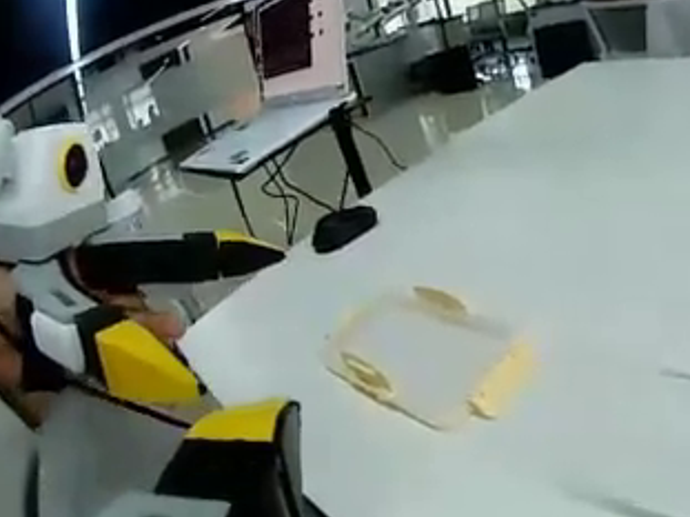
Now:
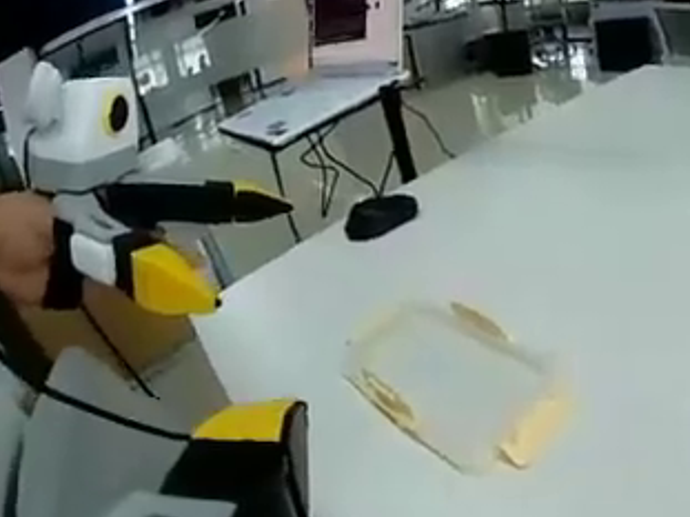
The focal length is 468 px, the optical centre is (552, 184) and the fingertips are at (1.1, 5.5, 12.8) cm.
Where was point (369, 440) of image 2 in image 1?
[353, 416]
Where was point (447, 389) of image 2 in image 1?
[419, 362]
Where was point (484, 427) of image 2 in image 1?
[456, 390]
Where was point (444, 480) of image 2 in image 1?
[422, 439]
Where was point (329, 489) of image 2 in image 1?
[318, 468]
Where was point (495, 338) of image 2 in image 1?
[458, 313]
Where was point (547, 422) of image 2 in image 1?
[513, 377]
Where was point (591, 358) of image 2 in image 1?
[548, 320]
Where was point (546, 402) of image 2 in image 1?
[511, 361]
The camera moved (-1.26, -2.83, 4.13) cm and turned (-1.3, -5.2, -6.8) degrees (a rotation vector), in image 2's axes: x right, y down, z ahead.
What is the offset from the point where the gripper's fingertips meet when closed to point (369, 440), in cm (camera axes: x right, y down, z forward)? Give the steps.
Match in image 1: (353, 416)
Lens distortion: too large to triangulate
Depth by eye ≈ 27.8 cm
Right of the camera ≈ -13.0 cm
Down from the camera ≈ 18.2 cm
Offset = (right, down, depth) − fingertips = (-13.0, 18.2, 27.8) − (1.1, 5.5, 12.8) = (-14.1, 12.7, 15.0) cm
If I closed now, would that point be between the fingertips? no
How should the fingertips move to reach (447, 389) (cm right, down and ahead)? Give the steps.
Match in image 1: (419, 362)
Lens distortion: too large to triangulate
Depth by eye ≈ 32.0 cm
Right of the camera ≈ -7.9 cm
Down from the camera ≈ 15.3 cm
Offset = (right, down, depth) − fingertips = (-7.9, 15.3, 32.0) − (1.1, 5.5, 12.8) = (-9.0, 9.8, 19.2) cm
If I closed now, would that point be between the fingertips? no
